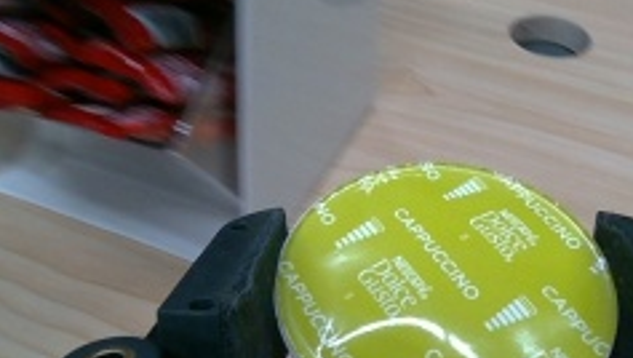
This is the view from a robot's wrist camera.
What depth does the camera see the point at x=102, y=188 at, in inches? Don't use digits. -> Eleven inches
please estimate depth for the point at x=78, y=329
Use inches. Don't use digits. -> Nine inches
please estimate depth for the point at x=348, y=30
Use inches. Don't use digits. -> Ten inches
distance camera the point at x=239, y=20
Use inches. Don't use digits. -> Seven inches
